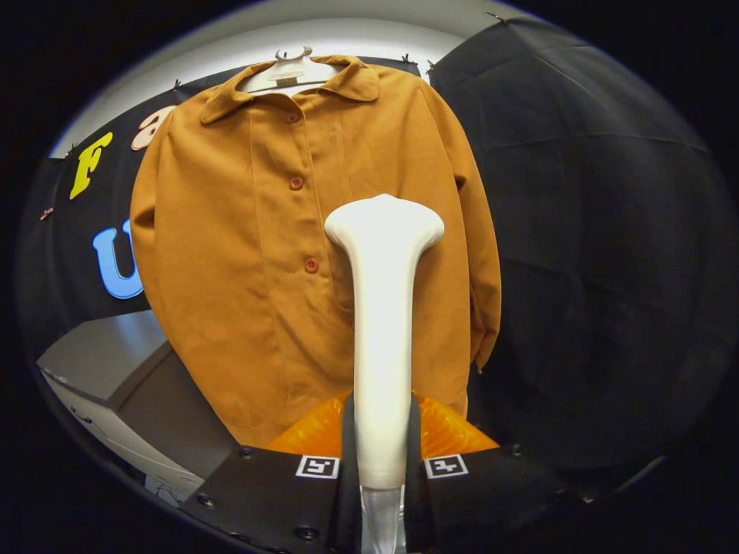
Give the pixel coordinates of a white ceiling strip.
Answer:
[347, 31]

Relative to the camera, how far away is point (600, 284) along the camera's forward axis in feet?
1.209

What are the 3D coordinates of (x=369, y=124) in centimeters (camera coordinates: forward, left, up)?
(24.6, 0.3, 20.7)

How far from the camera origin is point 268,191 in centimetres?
23.6

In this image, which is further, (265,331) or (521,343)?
(521,343)

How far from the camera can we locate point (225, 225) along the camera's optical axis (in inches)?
9.12

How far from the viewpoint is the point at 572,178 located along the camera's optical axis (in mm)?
385

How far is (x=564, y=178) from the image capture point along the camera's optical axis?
1.331ft

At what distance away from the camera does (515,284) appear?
0.617 m

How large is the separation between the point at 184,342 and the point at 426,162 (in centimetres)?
35.9

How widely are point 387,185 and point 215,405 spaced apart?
0.357 metres

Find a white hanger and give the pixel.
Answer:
[292,71]

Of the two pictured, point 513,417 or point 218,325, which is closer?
point 218,325

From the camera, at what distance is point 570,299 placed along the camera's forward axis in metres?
0.450

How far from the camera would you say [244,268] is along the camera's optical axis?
0.790 ft

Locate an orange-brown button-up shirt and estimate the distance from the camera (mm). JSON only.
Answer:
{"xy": [249, 255], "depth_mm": 241}

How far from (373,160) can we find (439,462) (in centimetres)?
28.9

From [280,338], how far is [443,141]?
1.114 ft

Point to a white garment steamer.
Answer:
(382, 308)

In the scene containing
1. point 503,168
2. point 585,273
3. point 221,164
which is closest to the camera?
point 221,164

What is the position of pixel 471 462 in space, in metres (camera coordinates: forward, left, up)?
(0.055, -0.032, -0.069)
